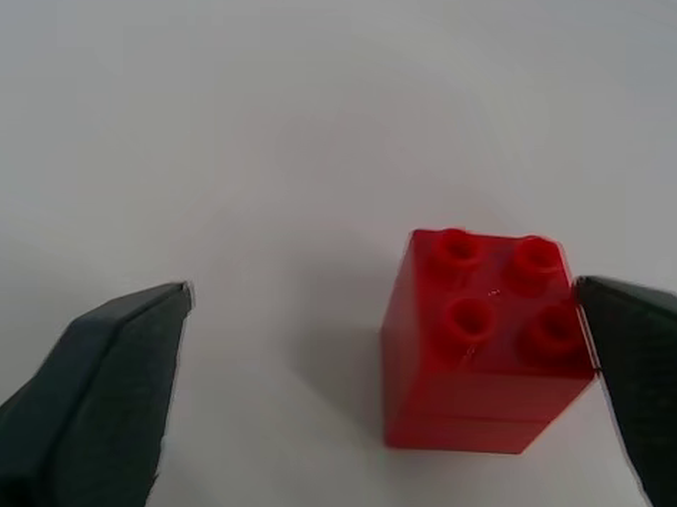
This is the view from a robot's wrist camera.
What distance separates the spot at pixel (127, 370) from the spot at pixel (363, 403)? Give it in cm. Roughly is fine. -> 6 centimetres.
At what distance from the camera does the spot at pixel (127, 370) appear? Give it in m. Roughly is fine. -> 0.07 metres.
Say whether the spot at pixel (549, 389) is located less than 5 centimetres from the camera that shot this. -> No.
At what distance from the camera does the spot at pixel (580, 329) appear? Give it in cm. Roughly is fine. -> 10 centimetres.
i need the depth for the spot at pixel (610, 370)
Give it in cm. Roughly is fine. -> 9 centimetres.
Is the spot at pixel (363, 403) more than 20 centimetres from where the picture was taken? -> No.
